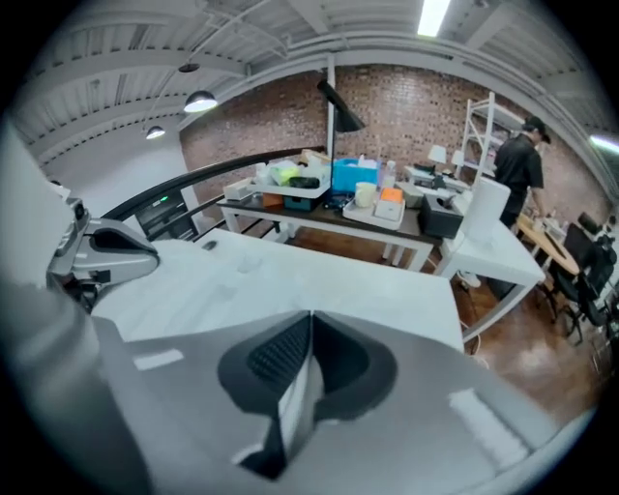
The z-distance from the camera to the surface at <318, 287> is 0.30 metres.
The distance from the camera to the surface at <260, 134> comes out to 2.60 metres.
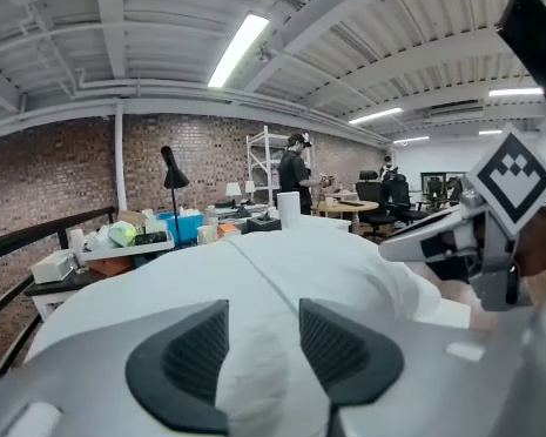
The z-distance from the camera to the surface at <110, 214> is 1.86 metres.
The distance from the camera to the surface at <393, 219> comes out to 2.53 metres.
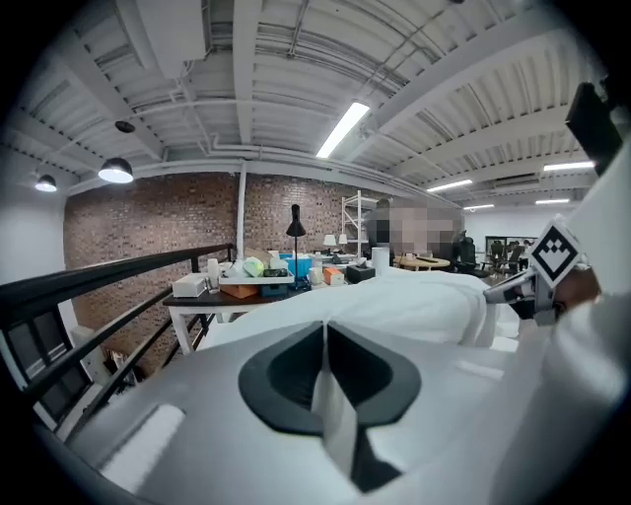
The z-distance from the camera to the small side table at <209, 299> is 0.64 metres.
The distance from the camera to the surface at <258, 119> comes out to 1.82 metres.
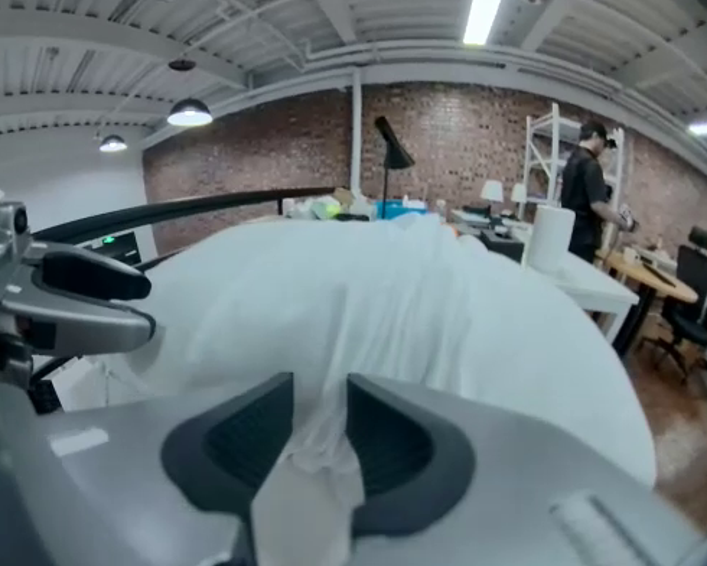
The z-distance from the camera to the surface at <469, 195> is 2.44 metres.
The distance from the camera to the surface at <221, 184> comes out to 3.25 metres.
